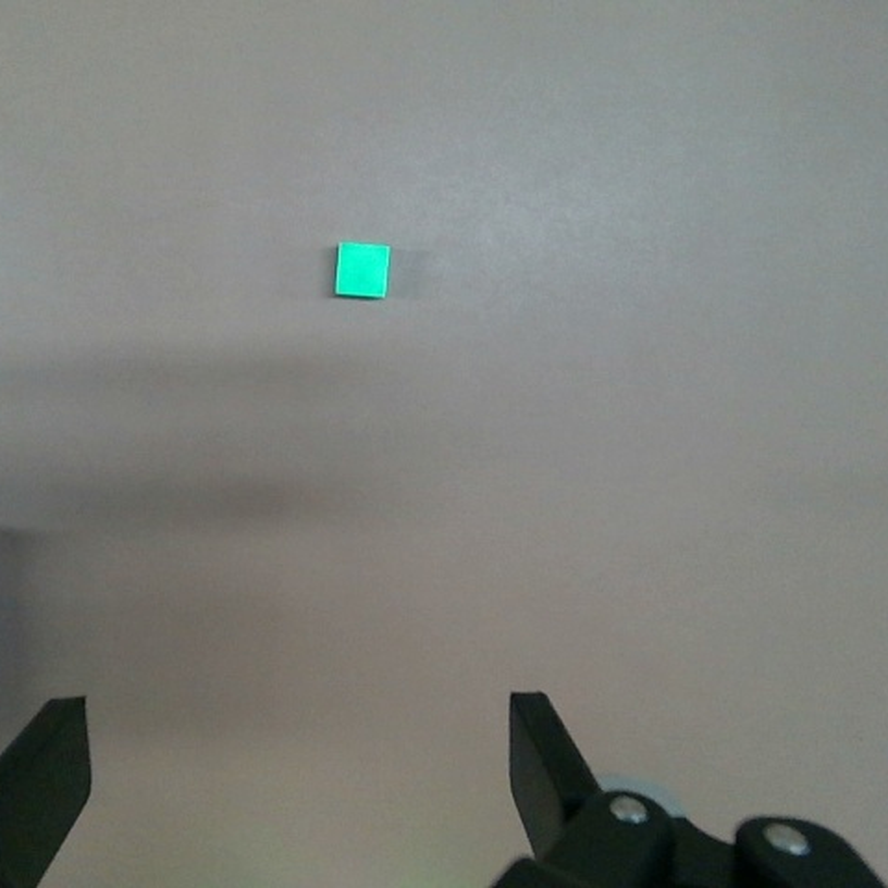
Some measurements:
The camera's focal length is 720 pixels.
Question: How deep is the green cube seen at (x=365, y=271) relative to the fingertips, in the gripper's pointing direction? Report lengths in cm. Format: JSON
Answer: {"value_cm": 34.9}

